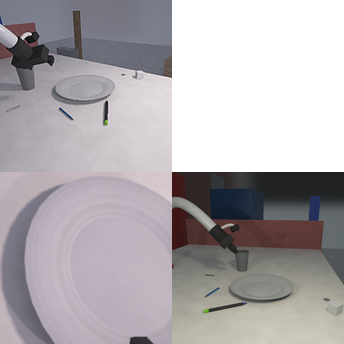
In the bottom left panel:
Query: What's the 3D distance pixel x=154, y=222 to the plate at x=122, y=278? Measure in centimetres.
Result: 10.5 centimetres
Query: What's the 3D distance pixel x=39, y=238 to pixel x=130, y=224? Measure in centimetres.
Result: 14.0 centimetres
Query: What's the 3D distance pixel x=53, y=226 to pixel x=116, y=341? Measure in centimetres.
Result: 14.3 centimetres
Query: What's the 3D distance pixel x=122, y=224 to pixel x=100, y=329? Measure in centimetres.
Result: 14.4 centimetres
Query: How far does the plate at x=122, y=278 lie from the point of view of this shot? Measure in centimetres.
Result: 27.6 centimetres
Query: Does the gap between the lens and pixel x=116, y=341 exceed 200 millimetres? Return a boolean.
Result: true
